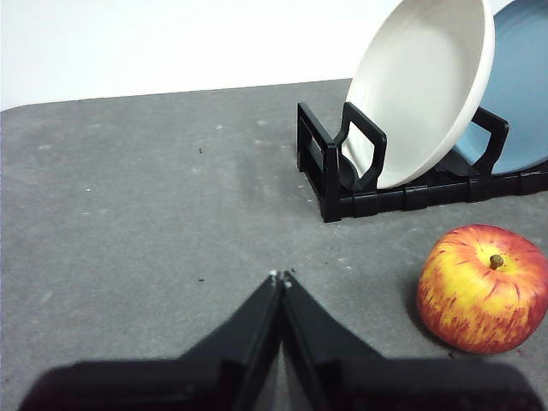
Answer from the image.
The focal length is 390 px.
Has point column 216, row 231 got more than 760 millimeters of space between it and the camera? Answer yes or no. No.
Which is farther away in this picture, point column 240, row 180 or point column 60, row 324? Point column 240, row 180.
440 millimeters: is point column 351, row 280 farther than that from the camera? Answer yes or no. No.
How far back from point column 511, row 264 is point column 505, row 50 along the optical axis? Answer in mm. 211 millimeters.
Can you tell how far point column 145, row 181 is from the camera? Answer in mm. 438 millimeters.
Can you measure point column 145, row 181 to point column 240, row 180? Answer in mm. 106 millimeters.
